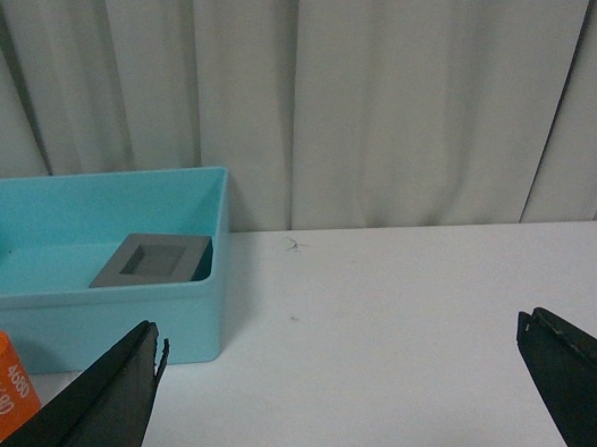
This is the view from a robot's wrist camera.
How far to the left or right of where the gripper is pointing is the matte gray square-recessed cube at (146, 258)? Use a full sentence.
The left-right offset of the matte gray square-recessed cube at (146, 258) with respect to the end effector is 149mm to the left.
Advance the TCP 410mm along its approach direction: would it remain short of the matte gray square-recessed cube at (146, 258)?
no
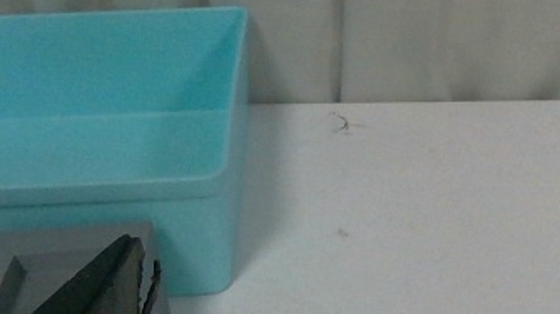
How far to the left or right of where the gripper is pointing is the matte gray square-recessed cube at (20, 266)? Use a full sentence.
The left-right offset of the matte gray square-recessed cube at (20, 266) with respect to the end effector is 175mm to the left.
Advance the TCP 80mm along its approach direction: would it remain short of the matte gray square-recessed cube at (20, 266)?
yes
